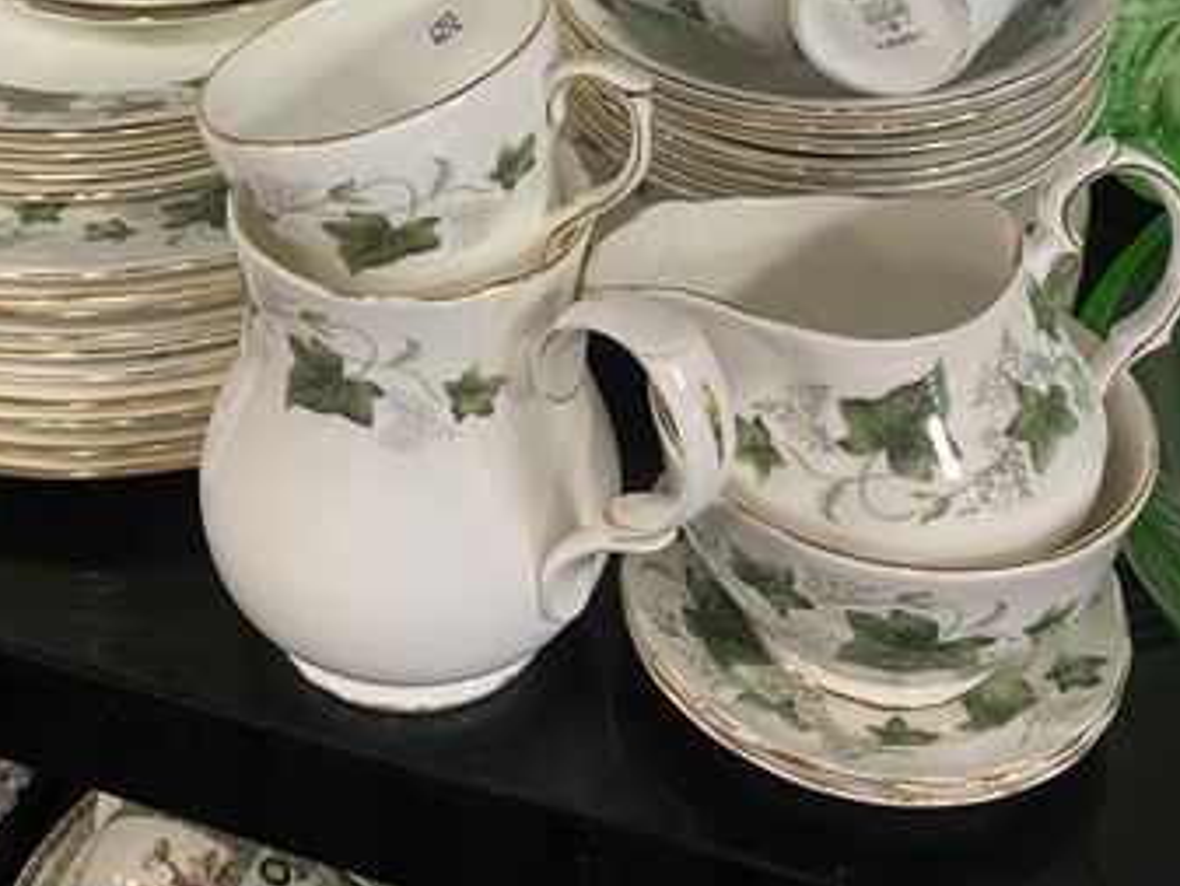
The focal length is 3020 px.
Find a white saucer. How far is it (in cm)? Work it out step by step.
Pixel: (859, 733)
Edge pixels: (642, 663), (1101, 733)
Span in the image = sqrt((1101 - 642)**2 + (733 - 663)**2) = 464 px
Actual span ~ 12.9 cm
Distance = focal length * actual span / span in the image = 3020 * 12.9 / 464 = 84.0 cm
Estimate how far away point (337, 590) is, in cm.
84.1
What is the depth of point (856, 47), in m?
0.881
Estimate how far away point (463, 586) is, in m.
0.836
